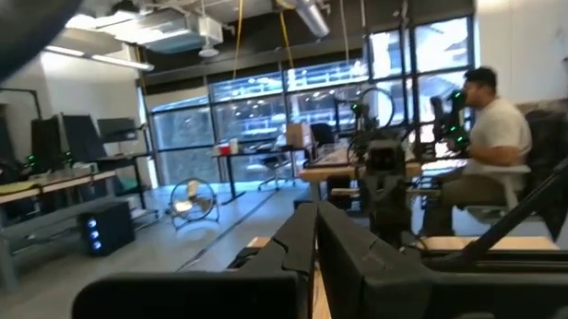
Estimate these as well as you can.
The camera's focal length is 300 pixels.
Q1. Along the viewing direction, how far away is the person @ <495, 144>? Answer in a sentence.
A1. The picture puts the person @ <495, 144> at a depth of 5.7 ft.

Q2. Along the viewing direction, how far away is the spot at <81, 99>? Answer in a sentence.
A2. The picture puts the spot at <81, 99> at a depth of 15.2 ft.

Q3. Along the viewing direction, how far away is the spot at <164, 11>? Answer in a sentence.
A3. The picture puts the spot at <164, 11> at a depth of 13.7 ft.

